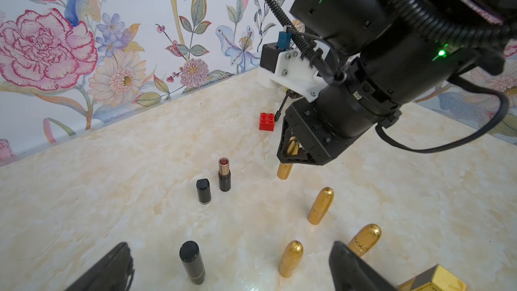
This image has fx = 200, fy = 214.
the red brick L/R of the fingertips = right
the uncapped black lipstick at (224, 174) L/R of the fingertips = left
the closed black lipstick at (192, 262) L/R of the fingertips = left
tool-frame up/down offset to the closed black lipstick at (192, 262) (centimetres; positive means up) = -10.6
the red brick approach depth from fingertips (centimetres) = 35.5
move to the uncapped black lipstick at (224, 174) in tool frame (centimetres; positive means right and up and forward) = (-1.2, -10.5, 20.2)
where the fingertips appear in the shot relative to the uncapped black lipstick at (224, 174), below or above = below
